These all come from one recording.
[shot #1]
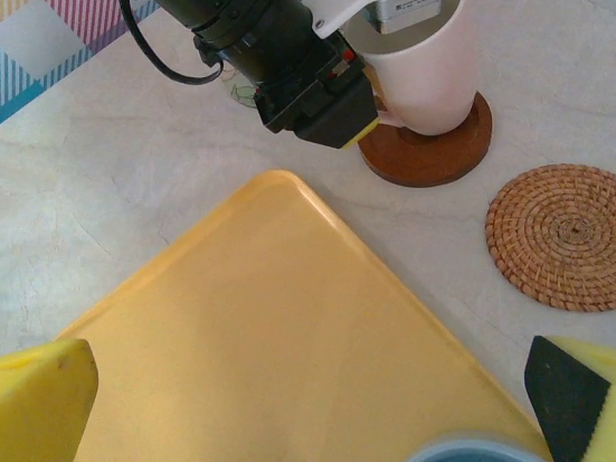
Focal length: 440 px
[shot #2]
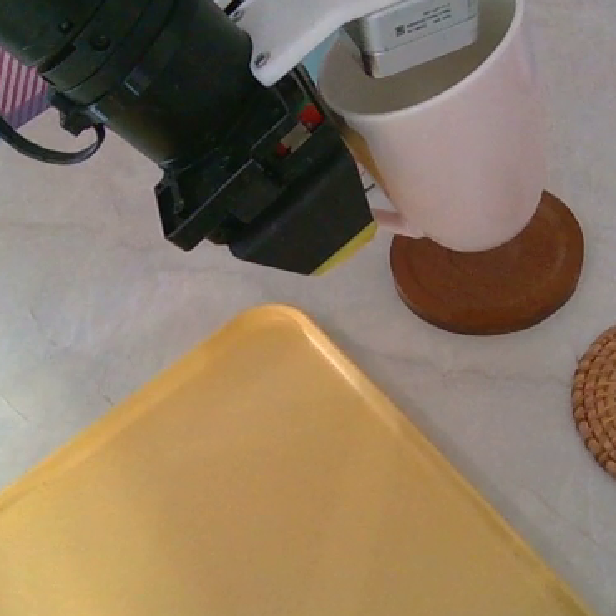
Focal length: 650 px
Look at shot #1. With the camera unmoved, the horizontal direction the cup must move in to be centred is left.
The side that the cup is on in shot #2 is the right.
